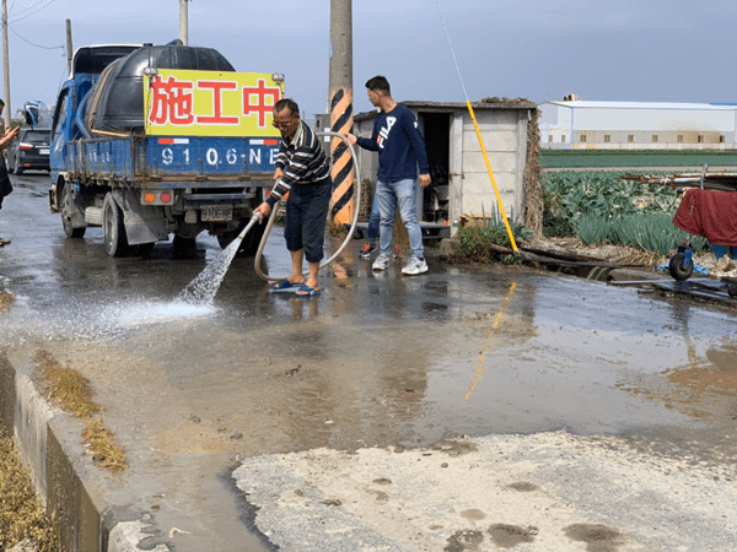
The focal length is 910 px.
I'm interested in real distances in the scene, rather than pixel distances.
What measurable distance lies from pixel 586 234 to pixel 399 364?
22.3 feet

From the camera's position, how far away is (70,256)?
1191 centimetres

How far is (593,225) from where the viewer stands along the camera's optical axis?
12148mm

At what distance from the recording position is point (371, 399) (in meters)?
5.20

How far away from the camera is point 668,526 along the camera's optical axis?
3475 millimetres

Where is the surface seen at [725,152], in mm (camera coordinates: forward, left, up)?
(63625, -24874, 8605)

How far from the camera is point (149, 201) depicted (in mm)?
10609

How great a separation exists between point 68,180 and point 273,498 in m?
11.2

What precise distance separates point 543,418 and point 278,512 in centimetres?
180

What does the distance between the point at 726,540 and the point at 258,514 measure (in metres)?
1.77

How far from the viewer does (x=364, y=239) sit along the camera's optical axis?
1377 centimetres

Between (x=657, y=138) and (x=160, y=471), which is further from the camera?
(x=657, y=138)

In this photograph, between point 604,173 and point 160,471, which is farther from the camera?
point 604,173

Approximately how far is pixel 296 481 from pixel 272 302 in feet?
15.1

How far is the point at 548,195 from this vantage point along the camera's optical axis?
15.3 m

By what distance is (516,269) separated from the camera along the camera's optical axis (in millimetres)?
10734

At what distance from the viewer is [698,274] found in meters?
10.1

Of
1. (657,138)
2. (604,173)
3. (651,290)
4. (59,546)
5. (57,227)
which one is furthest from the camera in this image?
(657,138)

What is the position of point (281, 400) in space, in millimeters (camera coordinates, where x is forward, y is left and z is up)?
(5168, 490, -706)

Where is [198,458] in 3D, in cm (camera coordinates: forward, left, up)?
(423, 79, -85)

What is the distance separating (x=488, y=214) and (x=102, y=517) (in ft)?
33.9

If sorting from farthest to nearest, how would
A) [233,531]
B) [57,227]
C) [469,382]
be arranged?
[57,227]
[469,382]
[233,531]

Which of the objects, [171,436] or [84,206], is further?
[84,206]
